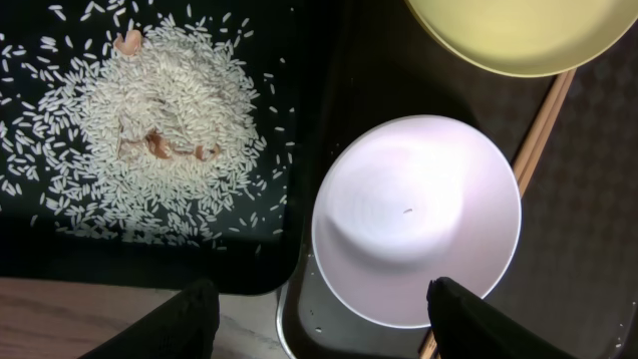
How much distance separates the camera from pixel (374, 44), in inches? 8.1 inches, roughly.
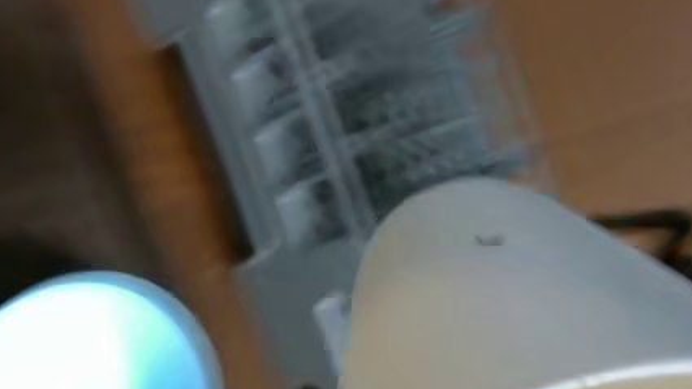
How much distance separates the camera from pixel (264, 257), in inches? 13.3 inches, roughly.
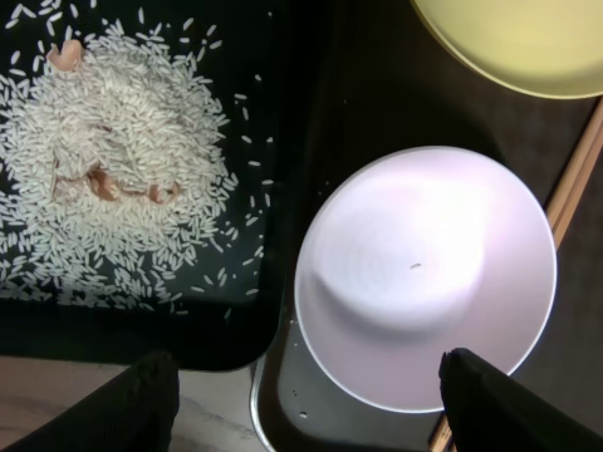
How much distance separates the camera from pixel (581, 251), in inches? 9.2 inches, roughly.
